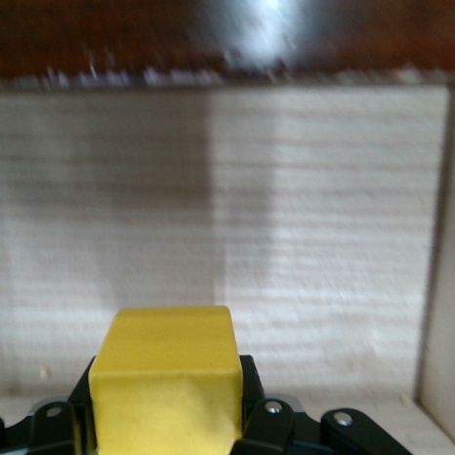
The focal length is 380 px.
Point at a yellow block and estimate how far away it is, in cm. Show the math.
Location: (166, 376)
Opposite edges: (90, 387), (241, 387)
Size in pixels = 241 - 90 = 151 px
Physical size ≈ 4.7 cm
Depth = focal length * physical size / size in pixels = 380 * 4.7 / 151 = 11.8 cm
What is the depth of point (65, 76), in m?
0.101
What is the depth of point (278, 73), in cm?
10.0
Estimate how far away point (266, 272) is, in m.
0.198
